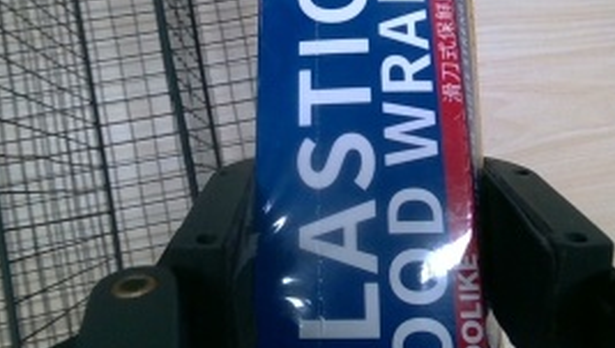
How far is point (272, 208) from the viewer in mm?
89

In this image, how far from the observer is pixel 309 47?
0.310 feet

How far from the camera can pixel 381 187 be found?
0.285 ft

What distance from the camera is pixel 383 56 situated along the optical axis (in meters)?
0.092

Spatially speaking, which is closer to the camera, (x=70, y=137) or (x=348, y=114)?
(x=348, y=114)

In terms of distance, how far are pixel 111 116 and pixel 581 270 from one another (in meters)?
0.320

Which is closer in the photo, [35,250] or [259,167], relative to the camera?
[259,167]

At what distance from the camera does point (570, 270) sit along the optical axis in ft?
0.226

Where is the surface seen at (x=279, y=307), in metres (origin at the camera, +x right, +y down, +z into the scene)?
(-0.005, 0.022, 0.085)

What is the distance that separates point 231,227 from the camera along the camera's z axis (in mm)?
76

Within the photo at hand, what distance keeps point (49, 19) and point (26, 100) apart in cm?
5.6

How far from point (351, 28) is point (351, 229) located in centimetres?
3.8

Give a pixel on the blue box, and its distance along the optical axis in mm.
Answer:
(365, 176), 88 mm

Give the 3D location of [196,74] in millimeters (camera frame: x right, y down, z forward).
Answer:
(-75, -67, 341)

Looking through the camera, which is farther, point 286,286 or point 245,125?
point 245,125

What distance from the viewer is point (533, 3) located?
0.364 meters

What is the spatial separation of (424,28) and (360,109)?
0.020 m

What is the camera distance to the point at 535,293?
7.5 centimetres
